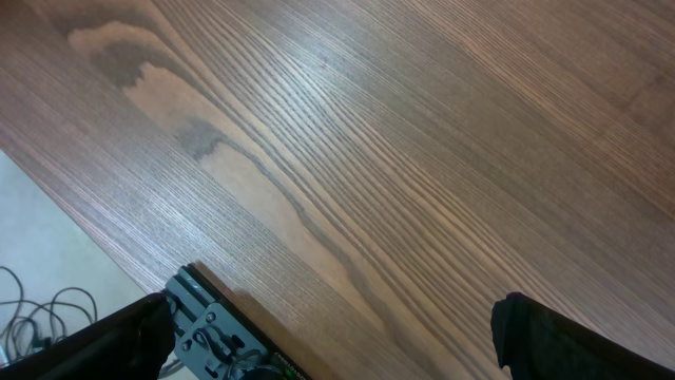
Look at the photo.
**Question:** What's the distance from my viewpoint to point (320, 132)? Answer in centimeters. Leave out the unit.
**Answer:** 35.7

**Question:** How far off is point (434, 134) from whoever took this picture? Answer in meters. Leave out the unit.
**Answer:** 0.347

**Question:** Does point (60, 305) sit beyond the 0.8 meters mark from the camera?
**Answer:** No

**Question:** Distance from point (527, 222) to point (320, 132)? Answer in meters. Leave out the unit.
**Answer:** 0.226

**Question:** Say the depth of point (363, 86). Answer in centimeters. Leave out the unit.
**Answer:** 35.5

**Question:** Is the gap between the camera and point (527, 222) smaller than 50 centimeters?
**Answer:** Yes

